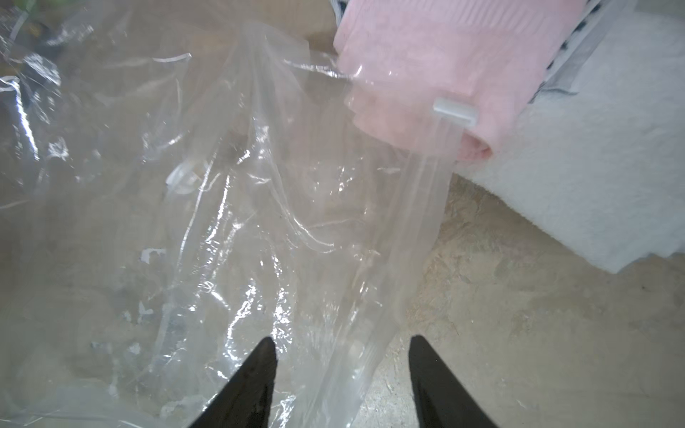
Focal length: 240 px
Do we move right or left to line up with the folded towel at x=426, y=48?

right

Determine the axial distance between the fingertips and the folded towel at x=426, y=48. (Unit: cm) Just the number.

16.8

